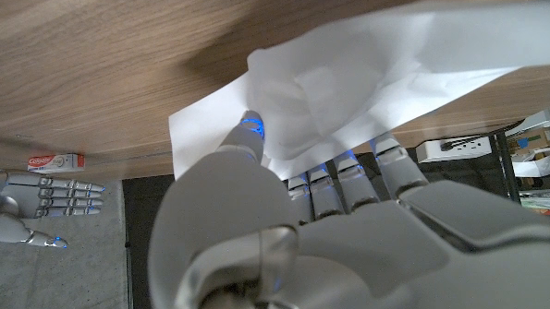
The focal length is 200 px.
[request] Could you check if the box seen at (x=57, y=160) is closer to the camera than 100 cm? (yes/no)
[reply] yes
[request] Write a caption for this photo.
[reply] A robotic hand grips a thin white sheet beside a wood-grain surface, with another robotic hand at the left.
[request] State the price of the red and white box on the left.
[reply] Can't tell from the photo.
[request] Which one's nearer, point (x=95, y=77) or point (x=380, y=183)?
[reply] point (x=95, y=77)
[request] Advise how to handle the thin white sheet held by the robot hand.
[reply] Pinch it gently and move it slowly so it doesn't tear or crumple.
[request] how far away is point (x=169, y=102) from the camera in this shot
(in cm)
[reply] 31.5 cm
